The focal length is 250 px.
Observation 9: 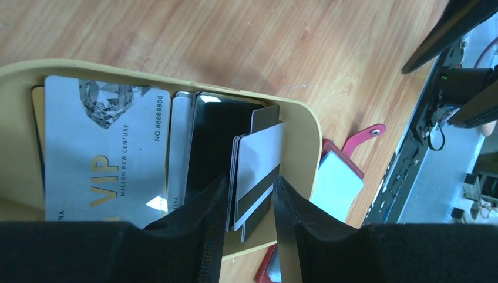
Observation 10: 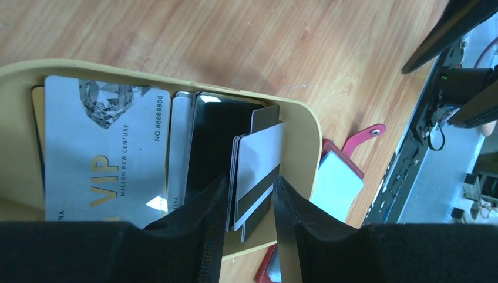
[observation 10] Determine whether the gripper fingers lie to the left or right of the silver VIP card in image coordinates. Right.
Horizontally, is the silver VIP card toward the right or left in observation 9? Left.
